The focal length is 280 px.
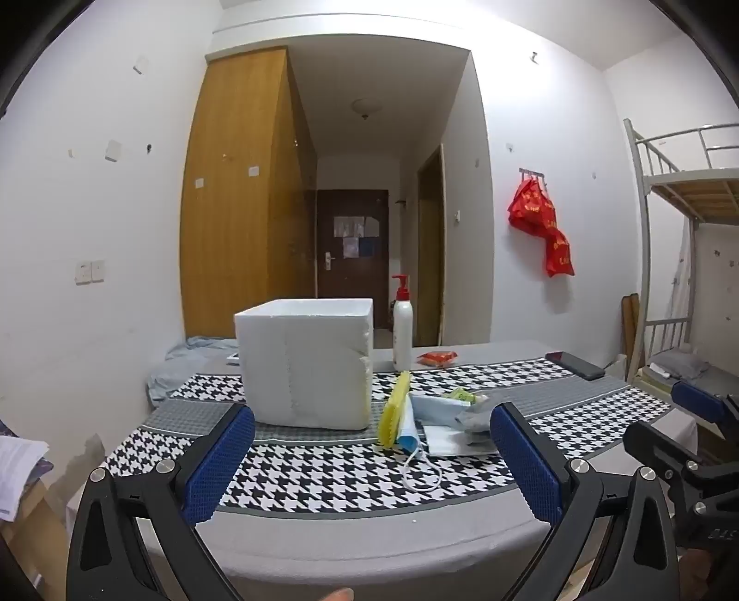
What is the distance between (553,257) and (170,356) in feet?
7.56

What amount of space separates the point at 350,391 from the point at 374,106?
2865mm

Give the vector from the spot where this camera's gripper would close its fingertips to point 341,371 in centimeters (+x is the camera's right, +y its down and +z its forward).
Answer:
(-3.9, 2.8, 22.5)

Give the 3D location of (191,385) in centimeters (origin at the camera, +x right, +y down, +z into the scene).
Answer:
(-36.9, 13.0, 49.0)

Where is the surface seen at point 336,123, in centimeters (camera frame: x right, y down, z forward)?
(-39.1, -222.5, 261.8)

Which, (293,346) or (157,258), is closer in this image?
(293,346)

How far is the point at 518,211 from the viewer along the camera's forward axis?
135.6 centimetres

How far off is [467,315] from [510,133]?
4.229 feet

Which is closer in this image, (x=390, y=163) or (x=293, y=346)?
(x=293, y=346)

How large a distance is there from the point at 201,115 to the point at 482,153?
1.84 m

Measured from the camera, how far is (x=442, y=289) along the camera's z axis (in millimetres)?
2389

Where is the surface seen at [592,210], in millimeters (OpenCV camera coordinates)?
(1607, -810, 1489)

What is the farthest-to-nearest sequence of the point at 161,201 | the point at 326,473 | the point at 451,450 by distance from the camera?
the point at 161,201
the point at 451,450
the point at 326,473

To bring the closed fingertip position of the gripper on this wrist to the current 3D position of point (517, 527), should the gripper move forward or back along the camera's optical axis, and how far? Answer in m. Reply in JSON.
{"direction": "forward", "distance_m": 0.054}

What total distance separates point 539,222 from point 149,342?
220.9cm

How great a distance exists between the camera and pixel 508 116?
1317 millimetres

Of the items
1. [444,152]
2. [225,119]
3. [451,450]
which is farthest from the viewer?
[444,152]

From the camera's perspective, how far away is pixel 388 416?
0.32 meters

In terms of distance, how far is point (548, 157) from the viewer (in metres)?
1.39

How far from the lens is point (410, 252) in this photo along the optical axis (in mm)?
3412

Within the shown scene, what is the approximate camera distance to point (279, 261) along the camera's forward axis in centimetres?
177.9

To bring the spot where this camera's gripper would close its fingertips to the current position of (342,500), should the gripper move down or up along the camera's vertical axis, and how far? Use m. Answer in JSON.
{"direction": "down", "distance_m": 0.144}

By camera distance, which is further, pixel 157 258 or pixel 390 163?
pixel 390 163

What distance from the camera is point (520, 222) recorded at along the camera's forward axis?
4.609 feet

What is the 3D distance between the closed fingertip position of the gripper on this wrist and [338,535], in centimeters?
16.9

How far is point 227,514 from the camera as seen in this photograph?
20.4cm

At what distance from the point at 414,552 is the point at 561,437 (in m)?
0.27
